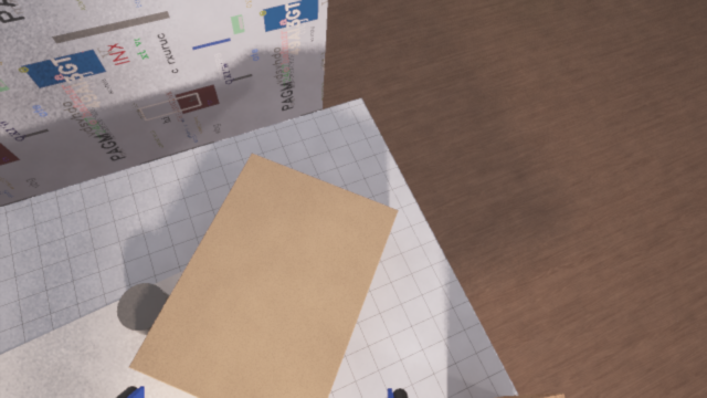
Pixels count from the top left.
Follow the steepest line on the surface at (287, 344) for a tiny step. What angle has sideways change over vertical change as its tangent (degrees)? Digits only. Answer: 90
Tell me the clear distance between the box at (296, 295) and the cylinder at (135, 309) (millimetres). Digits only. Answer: 5
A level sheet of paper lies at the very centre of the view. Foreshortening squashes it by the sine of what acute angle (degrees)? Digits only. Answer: 65
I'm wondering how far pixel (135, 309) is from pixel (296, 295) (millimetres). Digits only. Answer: 162
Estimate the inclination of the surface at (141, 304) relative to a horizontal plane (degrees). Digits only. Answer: 0
